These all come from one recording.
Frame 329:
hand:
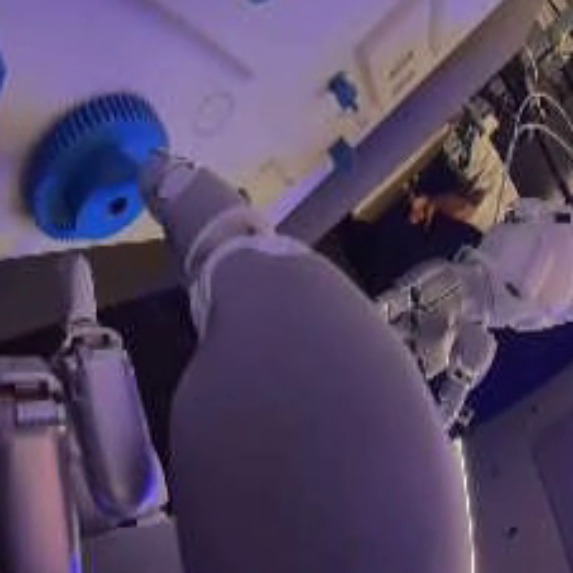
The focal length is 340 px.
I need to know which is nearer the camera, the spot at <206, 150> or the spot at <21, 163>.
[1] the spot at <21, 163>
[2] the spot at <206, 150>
1
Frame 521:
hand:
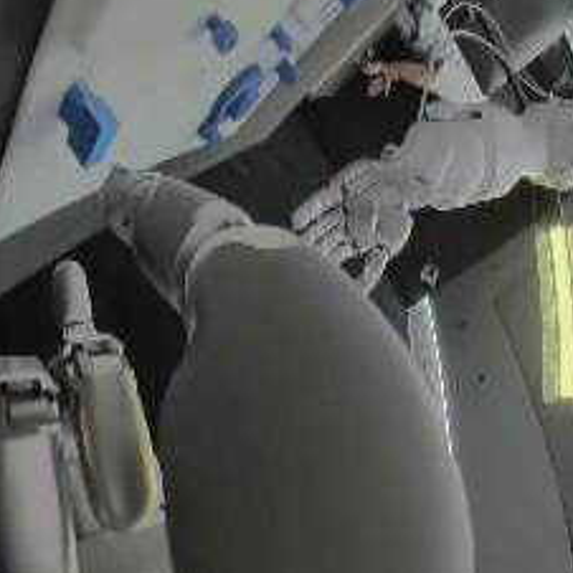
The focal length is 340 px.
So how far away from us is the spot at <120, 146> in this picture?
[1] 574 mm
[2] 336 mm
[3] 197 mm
3
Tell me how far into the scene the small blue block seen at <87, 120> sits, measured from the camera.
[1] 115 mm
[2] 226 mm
1
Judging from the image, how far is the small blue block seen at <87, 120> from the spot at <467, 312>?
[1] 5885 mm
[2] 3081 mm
2
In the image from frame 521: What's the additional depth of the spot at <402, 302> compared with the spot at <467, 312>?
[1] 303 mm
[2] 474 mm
2
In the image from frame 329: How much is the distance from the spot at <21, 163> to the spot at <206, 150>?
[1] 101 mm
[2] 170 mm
1
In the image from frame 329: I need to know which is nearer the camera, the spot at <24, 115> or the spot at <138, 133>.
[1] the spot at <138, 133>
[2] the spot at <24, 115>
2
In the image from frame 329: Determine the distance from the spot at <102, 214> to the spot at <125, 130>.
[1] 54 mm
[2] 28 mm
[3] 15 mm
2
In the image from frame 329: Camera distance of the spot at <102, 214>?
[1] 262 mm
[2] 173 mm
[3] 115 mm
3
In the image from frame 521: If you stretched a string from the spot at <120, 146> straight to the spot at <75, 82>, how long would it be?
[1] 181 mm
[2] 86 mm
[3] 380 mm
2
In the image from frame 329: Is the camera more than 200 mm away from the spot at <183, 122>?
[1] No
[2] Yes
1
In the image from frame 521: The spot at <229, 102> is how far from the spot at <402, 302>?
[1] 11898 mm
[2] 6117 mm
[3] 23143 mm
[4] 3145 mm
4
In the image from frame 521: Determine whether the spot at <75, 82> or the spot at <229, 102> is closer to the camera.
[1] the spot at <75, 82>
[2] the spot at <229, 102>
1
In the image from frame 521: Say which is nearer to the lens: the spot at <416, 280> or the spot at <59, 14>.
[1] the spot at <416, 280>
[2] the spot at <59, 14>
2
